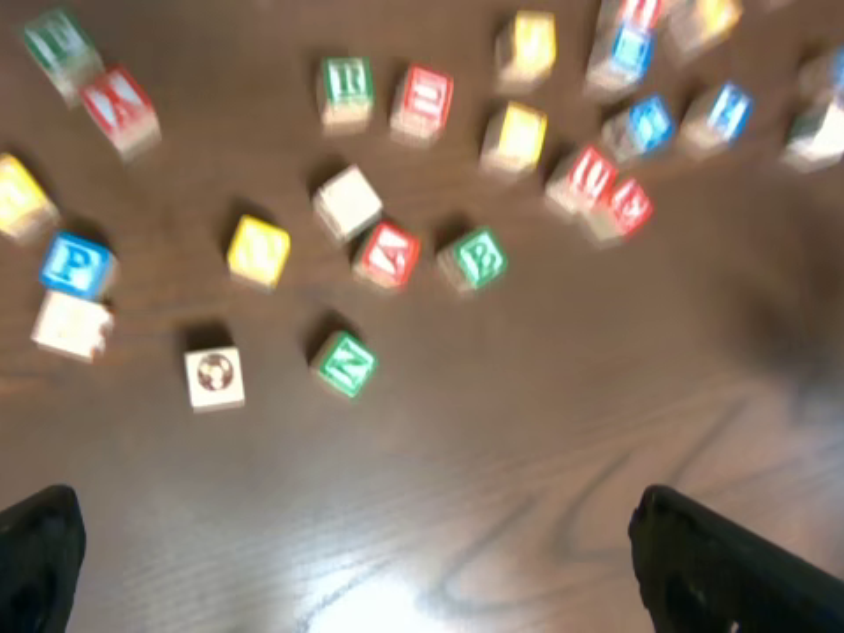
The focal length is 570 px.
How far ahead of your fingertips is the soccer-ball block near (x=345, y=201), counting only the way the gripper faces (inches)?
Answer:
10.8
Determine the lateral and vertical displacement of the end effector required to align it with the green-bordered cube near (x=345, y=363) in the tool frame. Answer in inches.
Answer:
left 0.1 and down 4.2
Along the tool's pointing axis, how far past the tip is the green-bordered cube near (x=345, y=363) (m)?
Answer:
0.228
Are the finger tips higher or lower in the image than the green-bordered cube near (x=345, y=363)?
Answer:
Lower.
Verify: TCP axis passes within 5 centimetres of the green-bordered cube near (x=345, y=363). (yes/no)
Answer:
No.
